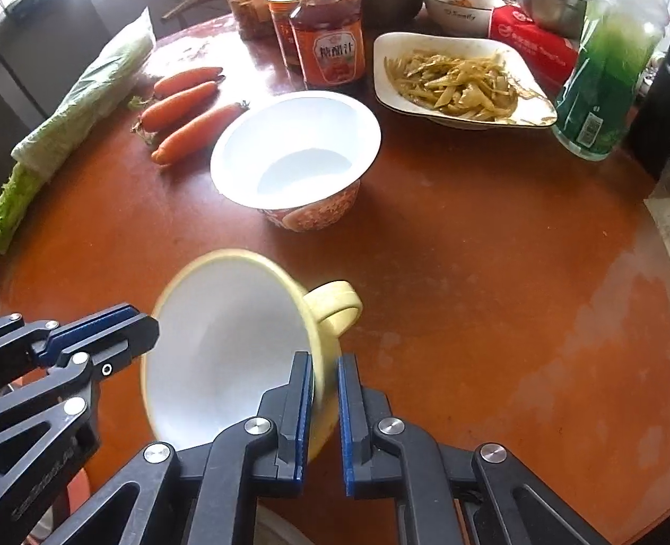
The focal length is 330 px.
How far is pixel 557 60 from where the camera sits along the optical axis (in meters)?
0.224

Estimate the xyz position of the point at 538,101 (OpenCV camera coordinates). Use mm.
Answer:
(184, -154, 224)

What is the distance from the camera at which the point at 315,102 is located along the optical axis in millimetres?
214

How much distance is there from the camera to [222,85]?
1.101 feet

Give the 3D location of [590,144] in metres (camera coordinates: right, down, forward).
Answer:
(0.225, -0.113, 0.206)

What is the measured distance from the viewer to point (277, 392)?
9.8 centimetres

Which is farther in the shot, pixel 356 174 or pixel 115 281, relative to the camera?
pixel 115 281

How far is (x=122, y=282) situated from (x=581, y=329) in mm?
345

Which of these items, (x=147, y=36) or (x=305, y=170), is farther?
(x=147, y=36)

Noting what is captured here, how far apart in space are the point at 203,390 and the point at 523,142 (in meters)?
0.307

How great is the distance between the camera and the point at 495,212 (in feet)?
0.701

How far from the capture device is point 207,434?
0.453 feet

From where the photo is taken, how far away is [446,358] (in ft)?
0.582

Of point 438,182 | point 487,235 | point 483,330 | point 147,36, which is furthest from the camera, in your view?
point 147,36

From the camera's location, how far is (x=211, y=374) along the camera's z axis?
0.153m

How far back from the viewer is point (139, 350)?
12.6 cm

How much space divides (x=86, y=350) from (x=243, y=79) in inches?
13.92

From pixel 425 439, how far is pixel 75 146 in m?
0.524

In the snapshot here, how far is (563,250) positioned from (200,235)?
10.75 inches

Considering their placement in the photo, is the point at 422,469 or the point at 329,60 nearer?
the point at 422,469

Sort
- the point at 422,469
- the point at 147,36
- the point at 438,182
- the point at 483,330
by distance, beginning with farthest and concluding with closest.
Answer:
1. the point at 147,36
2. the point at 438,182
3. the point at 483,330
4. the point at 422,469

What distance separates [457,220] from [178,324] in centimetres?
18.8

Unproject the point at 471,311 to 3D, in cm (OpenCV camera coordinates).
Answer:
(8.3, 2.4, 18.7)
